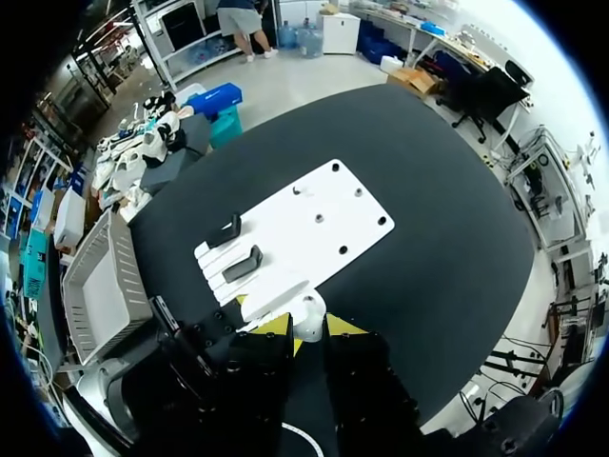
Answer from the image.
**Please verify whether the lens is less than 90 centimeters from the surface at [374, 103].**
Yes

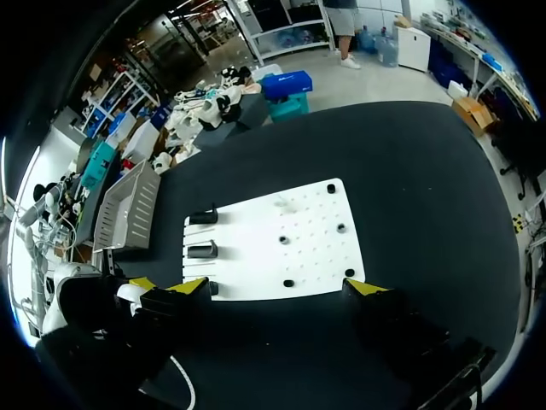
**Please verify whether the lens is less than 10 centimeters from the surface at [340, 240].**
No

